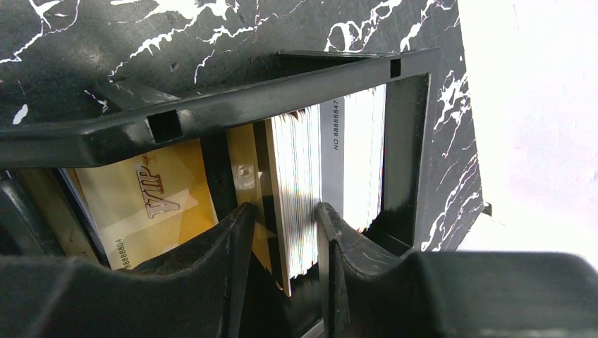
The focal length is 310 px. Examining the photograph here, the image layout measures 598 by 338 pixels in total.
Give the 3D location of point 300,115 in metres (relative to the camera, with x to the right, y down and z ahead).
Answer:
(0.000, -0.024, 0.127)

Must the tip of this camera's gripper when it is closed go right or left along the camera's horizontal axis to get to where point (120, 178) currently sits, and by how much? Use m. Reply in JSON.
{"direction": "left", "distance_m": 0.071}

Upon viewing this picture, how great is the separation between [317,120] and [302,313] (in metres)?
0.098

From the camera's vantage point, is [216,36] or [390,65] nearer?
[390,65]

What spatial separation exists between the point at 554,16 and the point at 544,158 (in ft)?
0.591

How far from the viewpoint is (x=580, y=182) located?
351mm

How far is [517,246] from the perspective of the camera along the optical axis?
0.485m

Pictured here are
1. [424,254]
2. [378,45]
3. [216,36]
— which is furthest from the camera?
[378,45]

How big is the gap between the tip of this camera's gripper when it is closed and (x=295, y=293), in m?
0.050

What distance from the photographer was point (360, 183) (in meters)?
0.164

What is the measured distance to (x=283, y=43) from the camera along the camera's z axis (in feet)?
0.572

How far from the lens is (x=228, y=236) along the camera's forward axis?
0.097m

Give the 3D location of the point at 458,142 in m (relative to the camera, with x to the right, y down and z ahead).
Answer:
(0.183, -0.034, 0.351)

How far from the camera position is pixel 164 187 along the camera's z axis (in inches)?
5.80

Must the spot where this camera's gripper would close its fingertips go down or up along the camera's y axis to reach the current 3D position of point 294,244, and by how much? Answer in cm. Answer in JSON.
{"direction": "down", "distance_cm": 1.8}

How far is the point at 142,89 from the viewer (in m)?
0.129

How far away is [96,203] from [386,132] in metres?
0.142

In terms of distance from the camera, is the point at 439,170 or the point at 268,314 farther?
the point at 439,170

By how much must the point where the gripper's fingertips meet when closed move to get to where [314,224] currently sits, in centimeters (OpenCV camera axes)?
(1.6, 0.9, 0.8)

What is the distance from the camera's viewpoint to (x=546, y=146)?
34.6 centimetres

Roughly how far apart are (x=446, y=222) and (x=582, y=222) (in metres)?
0.174

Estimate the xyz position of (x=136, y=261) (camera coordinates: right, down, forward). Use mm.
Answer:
(-81, 44, 150)

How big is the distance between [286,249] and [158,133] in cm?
9.1

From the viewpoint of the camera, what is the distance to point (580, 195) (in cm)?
36.4

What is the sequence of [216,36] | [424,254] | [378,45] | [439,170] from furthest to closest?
[439,170] → [378,45] → [216,36] → [424,254]

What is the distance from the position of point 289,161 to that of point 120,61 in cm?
8.4

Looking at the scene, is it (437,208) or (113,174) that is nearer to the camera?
(113,174)
